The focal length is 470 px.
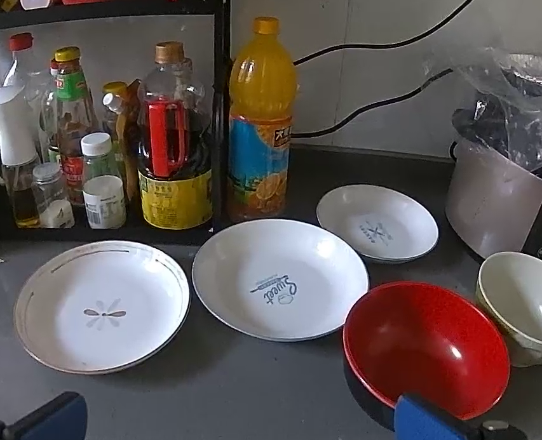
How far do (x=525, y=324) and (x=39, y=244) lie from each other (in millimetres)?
667

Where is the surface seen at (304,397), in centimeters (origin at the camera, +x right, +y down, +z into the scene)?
(3.5, 17.8, 45.3)

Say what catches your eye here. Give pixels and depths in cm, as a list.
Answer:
- bottle rack [96, 6]: 47.2 cm

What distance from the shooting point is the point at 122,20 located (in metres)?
0.649

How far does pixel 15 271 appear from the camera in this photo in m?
0.567

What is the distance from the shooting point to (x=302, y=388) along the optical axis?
462mm

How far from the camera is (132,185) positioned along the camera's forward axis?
0.636 metres

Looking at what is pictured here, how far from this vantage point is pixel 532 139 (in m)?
0.476

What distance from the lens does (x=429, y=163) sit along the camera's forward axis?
0.805 metres

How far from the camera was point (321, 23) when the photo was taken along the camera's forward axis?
668 millimetres

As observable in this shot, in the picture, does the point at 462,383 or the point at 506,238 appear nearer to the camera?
the point at 462,383

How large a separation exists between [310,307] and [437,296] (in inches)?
5.93

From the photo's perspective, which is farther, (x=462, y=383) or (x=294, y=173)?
(x=294, y=173)

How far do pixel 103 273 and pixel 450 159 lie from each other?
0.616 m

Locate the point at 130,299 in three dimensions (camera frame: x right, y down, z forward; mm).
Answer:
(-165, 91, 533)

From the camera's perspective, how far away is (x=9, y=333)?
485mm

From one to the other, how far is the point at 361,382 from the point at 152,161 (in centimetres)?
35.3

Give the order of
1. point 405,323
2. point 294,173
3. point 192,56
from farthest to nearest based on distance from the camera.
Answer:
point 294,173, point 192,56, point 405,323
